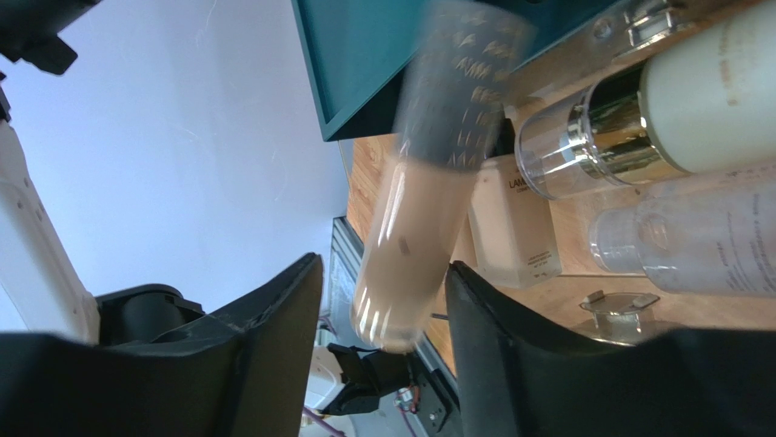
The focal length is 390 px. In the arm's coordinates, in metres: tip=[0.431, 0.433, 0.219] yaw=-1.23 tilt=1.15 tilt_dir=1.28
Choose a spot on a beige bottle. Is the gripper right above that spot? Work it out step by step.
Beige bottle: pixel (515, 227)
Where the gripper would land: (381, 262)
Offset right in the picture ≈ -0.017 m (measured parallel to the ground, though from here the point appears right of the landing spot)
Offset up in the picture ≈ -0.007 m (measured parallel to the ground, though from here the point appears above the landing spot)
Picture right, in the arm's axes = (cos(yaw), sin(yaw)) = (cos(-1.23), sin(-1.23)) = (0.334, -0.942)
Picture up, in the arm's axes = (-sin(yaw), cos(yaw)) = (0.942, 0.334)
Move = offset right · picture right + offset up · picture up = -0.017 · (0.334, -0.942) + (-0.007) · (0.942, 0.334) = (-0.012, 0.014) m
New position = tip + move = (0.431, 0.433) + (-0.012, 0.014) = (0.419, 0.447) m
Length of the move = √((-0.012)² + 0.014²) = 0.018 m
Lined up (within 0.02 m)? 0.018 < 0.02, so yes
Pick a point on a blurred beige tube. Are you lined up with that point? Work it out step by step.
Blurred beige tube: pixel (410, 246)
Where the gripper would land: (381, 262)
Offset right in the picture ≈ 0.012 m
Offset up in the picture ≈ 0.010 m
Picture right, in the arm's axes = (cos(yaw), sin(yaw)) = (cos(-1.23), sin(-1.23)) = (0.334, -0.942)
Picture up, in the arm's axes = (-sin(yaw), cos(yaw)) = (0.942, 0.334)
Move = offset right · picture right + offset up · picture up = 0.012 · (0.334, -0.942) + 0.010 · (0.942, 0.334) = (0.013, -0.008) m
New position = tip + move = (0.431, 0.433) + (0.013, -0.008) = (0.444, 0.425) m
Length of the move = √(0.013² + (-0.008)²) = 0.015 m
Lined up (within 0.02 m)? 0.015 < 0.02, so yes
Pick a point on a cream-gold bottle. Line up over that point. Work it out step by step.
Cream-gold bottle: pixel (692, 101)
Where the gripper would land: (381, 262)
Offset right in the picture ≈ 0.063 m
Offset up in the picture ≈ 0.059 m
Picture right, in the arm's axes = (cos(yaw), sin(yaw)) = (cos(-1.23), sin(-1.23)) = (0.334, -0.942)
Picture up, in the arm's axes = (-sin(yaw), cos(yaw)) = (0.942, 0.334)
Move = offset right · picture right + offset up · picture up = 0.063 · (0.334, -0.942) + 0.059 · (0.942, 0.334) = (0.077, -0.040) m
New position = tip + move = (0.431, 0.433) + (0.077, -0.040) = (0.508, 0.393) m
Length of the move = √(0.077² + (-0.040)²) = 0.087 m
Already lined up (within 0.02 m)? 0.087 ≥ 0.02, so no
